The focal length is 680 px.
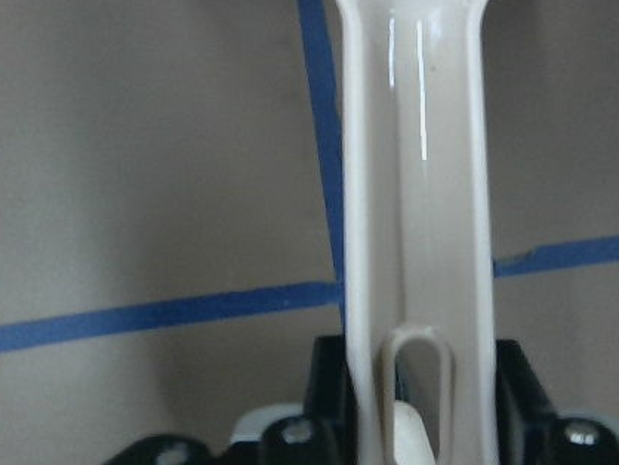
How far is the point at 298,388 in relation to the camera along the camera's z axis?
0.26m

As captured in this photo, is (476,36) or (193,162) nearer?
(476,36)

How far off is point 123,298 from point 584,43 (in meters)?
0.19

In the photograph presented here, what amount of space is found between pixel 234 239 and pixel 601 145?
139 millimetres

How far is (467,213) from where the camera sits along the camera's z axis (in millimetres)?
149

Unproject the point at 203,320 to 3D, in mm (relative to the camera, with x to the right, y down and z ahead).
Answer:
(-38, 32, 254)

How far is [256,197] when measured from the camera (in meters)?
0.25

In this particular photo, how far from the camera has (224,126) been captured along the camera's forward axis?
24.6 centimetres

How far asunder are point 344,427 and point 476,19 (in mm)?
90

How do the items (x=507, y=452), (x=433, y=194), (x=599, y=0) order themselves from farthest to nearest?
(x=599, y=0) > (x=433, y=194) > (x=507, y=452)

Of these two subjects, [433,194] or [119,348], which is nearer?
[433,194]

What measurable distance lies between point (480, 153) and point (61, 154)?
16.1cm

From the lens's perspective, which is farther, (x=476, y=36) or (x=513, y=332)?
(x=513, y=332)

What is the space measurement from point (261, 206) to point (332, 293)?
0.04 m

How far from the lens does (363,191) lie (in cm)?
14.7

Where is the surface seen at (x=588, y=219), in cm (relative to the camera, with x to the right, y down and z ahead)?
(10.3, -0.5, 24.6)

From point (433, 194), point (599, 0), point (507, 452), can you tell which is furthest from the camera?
point (599, 0)

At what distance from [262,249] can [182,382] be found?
0.06m

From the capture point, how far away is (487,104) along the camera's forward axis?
9.55 inches

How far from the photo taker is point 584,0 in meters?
0.24

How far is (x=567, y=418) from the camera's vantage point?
0.354 feet

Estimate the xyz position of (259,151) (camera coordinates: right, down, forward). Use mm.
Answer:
(-18, -29, 246)

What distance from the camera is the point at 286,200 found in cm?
24.8
